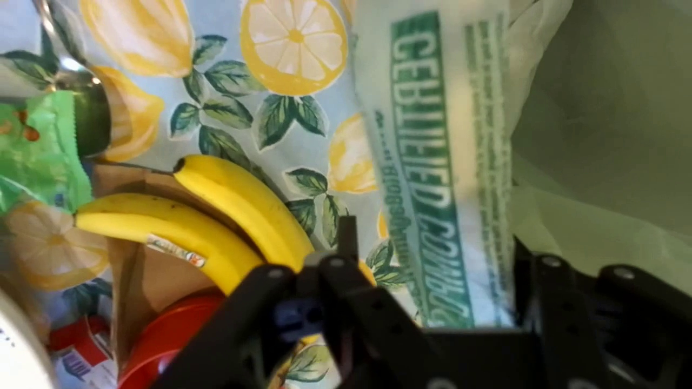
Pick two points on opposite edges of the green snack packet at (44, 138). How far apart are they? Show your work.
Physical size ≈ 7.1 cm
Opposite edges: (44, 96), (45, 203)
Size in the image = sqrt((45 - 44)^2 + (203 - 96)^2) = 107 px
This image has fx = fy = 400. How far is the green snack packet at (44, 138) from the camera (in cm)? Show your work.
Depth = focal length * physical size / size in the image = 400 * 7.1 / 107 = 26.5 cm
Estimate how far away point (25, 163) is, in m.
0.263
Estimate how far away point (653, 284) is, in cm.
11.2
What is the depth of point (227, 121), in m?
0.295
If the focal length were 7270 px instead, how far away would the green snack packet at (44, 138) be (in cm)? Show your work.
Depth = focal length * physical size / size in the image = 7270 * 7.1 / 107 = 482.4 cm
